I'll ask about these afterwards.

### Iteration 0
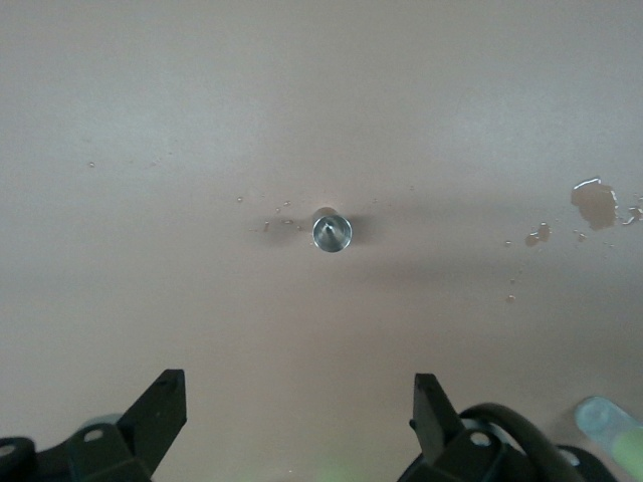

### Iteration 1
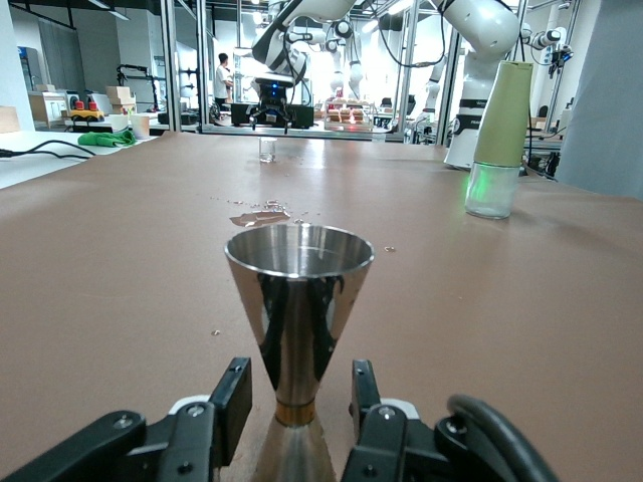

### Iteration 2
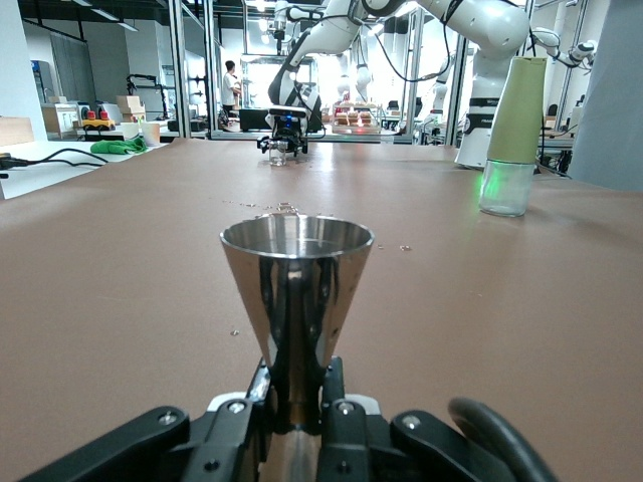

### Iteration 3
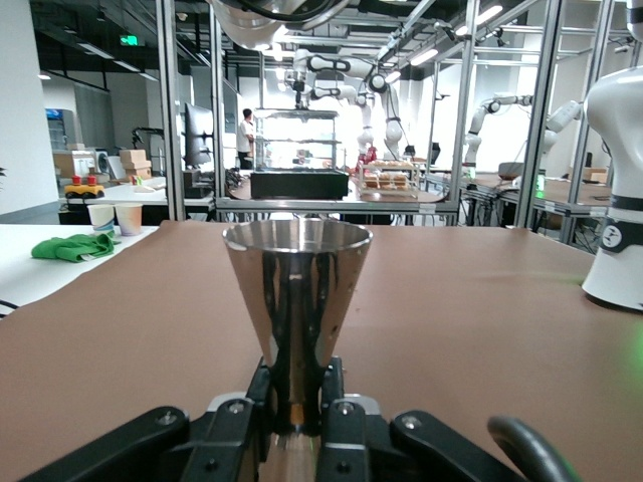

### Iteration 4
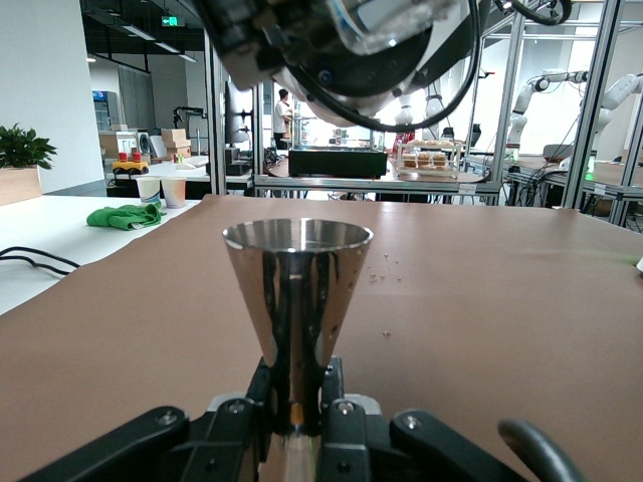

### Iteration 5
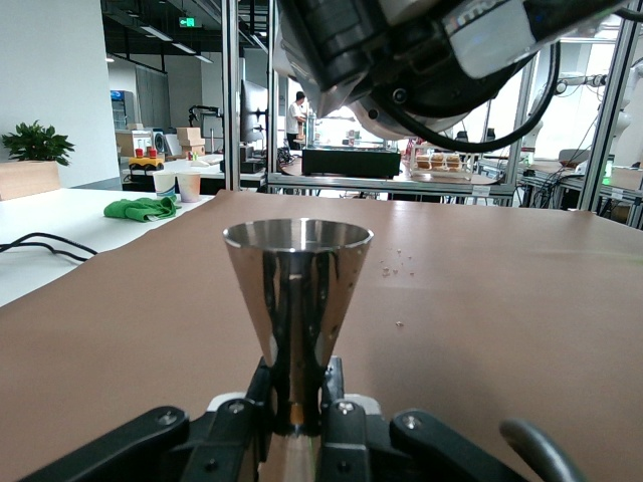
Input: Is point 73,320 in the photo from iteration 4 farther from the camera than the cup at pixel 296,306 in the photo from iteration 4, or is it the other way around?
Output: Between the cup at pixel 296,306 in the photo from iteration 4 and point 73,320 in the photo from iteration 4, the one that lies farther from the camera is point 73,320 in the photo from iteration 4.
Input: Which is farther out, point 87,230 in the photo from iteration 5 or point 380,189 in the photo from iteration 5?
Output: Of point 87,230 in the photo from iteration 5 and point 380,189 in the photo from iteration 5, the one sitting further away is point 380,189 in the photo from iteration 5.
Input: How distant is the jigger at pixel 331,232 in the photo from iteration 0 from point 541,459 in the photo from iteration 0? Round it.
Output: The actual distance between point 541,459 in the photo from iteration 0 and the jigger at pixel 331,232 in the photo from iteration 0 is close to 39 centimeters.
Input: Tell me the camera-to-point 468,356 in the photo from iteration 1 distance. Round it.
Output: The range from the camera to point 468,356 in the photo from iteration 1 is 27 centimeters.
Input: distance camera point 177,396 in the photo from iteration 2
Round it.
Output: Point 177,396 in the photo from iteration 2 lies at roughly 22 centimeters from the camera.
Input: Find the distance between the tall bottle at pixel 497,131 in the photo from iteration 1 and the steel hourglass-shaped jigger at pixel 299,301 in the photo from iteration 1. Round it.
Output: The distance separating the tall bottle at pixel 497,131 in the photo from iteration 1 and the steel hourglass-shaped jigger at pixel 299,301 in the photo from iteration 1 is roughly 58 centimeters.
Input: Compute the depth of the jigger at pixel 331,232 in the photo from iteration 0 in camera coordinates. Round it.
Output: The jigger at pixel 331,232 in the photo from iteration 0 appears at a camera distance of 48 centimeters.
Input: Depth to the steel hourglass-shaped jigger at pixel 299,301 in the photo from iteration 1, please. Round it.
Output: The steel hourglass-shaped jigger at pixel 299,301 in the photo from iteration 1 appears at a camera distance of 11 centimeters.
